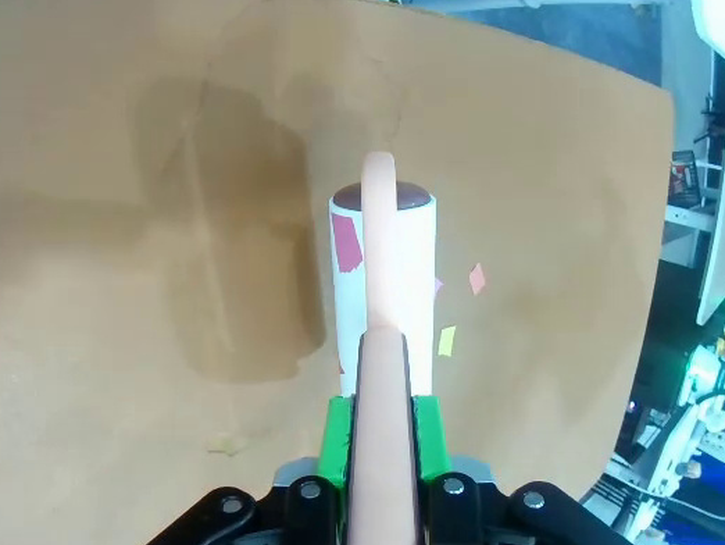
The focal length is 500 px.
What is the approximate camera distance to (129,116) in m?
0.176

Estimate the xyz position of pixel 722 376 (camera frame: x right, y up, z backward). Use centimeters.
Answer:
(116.6, -32.5, -131.5)

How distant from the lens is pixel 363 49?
0.235m

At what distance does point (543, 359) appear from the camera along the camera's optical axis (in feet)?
1.431

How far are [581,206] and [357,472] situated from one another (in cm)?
37.4

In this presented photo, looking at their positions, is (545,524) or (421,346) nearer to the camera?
(545,524)

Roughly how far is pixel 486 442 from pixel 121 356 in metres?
0.319

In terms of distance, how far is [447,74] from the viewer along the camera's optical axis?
276 mm

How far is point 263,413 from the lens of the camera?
0.818 feet

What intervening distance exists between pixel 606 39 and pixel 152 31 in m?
2.245

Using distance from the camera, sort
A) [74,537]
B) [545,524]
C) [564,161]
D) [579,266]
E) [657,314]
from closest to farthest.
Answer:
[545,524]
[74,537]
[564,161]
[579,266]
[657,314]

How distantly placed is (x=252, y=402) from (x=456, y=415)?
0.587 ft

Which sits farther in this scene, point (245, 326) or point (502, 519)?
point (245, 326)

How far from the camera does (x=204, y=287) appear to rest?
21.4 cm

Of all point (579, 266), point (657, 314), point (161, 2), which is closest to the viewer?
point (161, 2)

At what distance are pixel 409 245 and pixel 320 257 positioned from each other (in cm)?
8.7

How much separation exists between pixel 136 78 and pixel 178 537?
162 mm

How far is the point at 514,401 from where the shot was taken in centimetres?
42.0

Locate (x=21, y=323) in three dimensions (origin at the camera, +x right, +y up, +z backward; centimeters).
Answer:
(-13.3, -1.8, -16.4)

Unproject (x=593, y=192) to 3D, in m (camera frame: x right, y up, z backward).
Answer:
(0.211, 0.075, -0.425)

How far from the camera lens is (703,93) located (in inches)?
115.95

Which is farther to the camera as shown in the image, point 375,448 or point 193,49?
point 193,49

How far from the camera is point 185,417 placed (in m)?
0.220
